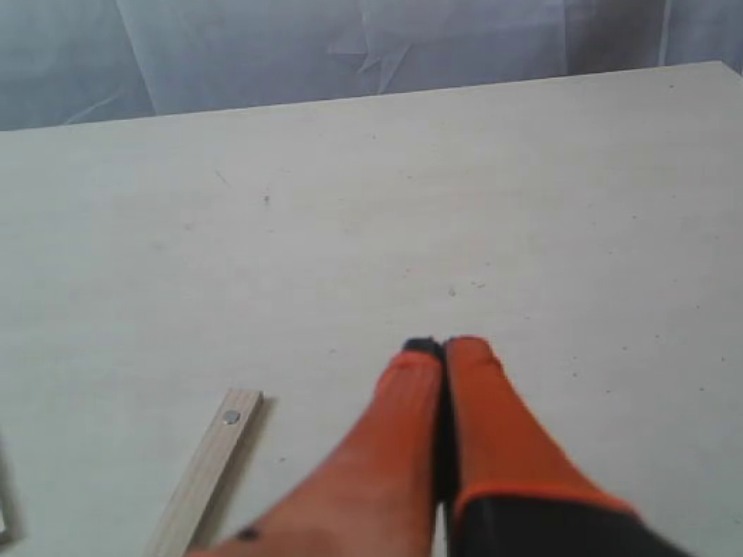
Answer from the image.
The holed stick has a depth from the camera of 315 mm.
To be in line with the holed stick, the fingertips should slide 107 mm left.
To point right at the holed stick, the image-frame shift for the gripper is down.
